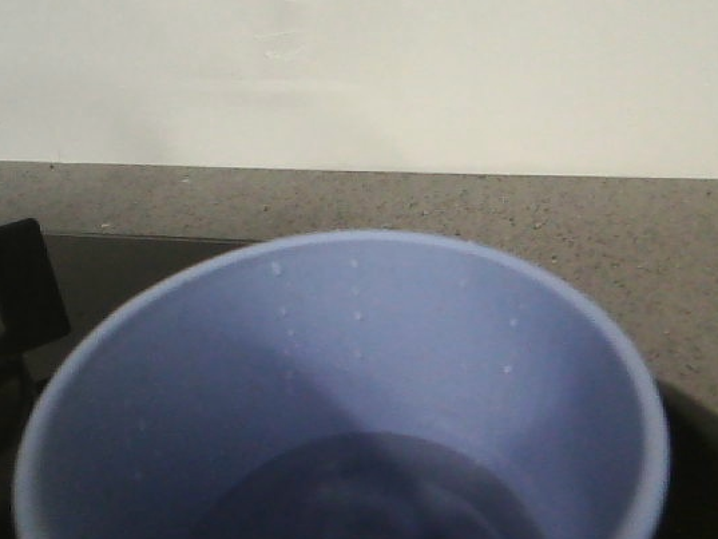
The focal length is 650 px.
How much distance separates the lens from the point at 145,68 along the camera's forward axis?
420 mm

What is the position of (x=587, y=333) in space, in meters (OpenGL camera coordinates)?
(0.040, -0.011, -0.112)

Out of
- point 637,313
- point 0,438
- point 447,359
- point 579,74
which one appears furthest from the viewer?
point 579,74

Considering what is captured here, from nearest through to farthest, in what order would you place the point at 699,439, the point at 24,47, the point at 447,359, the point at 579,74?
the point at 699,439 → the point at 447,359 → the point at 579,74 → the point at 24,47

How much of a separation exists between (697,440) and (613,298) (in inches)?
7.99

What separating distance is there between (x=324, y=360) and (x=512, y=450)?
3.8 cm

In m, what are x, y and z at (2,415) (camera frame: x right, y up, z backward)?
(-0.119, -0.049, -0.227)

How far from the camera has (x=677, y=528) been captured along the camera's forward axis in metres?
0.098

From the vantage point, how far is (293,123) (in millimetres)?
427

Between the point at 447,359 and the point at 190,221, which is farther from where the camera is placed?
the point at 190,221

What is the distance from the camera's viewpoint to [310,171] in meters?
0.415

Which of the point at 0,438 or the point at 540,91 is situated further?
the point at 540,91

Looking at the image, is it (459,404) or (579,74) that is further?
(579,74)

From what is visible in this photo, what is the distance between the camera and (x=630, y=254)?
1.034 ft

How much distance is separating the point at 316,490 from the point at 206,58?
344 mm

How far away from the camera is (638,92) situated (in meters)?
0.387

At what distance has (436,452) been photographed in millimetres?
129

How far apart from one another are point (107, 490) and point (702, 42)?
0.390 metres

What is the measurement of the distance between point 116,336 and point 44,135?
404 mm

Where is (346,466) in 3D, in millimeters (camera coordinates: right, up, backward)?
(-2, -39, -130)

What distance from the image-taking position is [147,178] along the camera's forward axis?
0.418 m

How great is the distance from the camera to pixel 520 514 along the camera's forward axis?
0.385 ft

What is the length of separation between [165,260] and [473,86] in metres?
0.210
